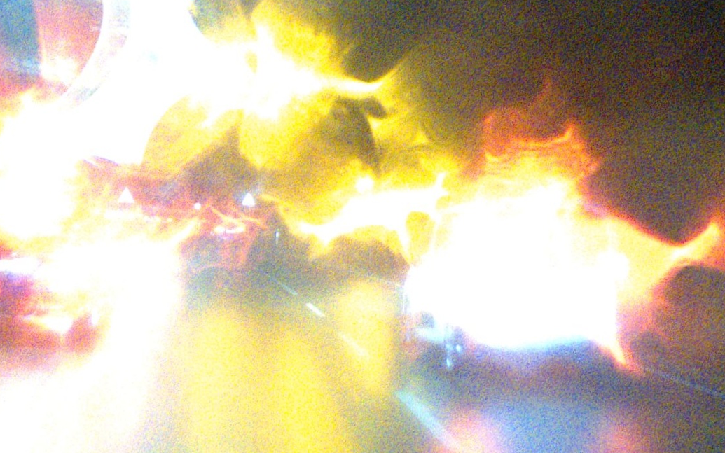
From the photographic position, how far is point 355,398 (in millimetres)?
10298

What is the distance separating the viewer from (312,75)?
129 feet

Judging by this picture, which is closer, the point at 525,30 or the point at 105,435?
the point at 105,435

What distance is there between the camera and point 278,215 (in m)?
77.3

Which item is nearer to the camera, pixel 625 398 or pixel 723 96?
pixel 625 398

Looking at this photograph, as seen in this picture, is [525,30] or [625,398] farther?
[525,30]

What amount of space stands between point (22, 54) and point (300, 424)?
72.3 ft

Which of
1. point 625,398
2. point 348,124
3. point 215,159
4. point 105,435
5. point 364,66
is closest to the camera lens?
point 105,435

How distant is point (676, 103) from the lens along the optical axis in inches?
1059

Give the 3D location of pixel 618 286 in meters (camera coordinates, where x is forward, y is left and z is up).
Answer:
(11.28, -2.51, -0.56)

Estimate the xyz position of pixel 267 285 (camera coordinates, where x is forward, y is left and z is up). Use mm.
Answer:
(77357, 6490, -3829)

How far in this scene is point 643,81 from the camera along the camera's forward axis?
27.9 m

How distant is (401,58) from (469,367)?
3704 centimetres

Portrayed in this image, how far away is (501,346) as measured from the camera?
11031mm

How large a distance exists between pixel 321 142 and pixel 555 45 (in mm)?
33247

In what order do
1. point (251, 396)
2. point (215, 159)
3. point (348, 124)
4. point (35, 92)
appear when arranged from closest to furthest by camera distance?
point (251, 396) → point (35, 92) → point (348, 124) → point (215, 159)

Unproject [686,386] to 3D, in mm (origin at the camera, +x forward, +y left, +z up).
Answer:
(11174, -3135, -1485)

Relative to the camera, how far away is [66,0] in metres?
28.8

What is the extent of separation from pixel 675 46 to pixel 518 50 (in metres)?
12.3

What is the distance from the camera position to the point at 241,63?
3874 cm

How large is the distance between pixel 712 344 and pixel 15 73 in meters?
20.5

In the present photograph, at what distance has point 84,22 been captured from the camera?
29.0 m

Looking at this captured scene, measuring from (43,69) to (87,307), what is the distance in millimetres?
15378
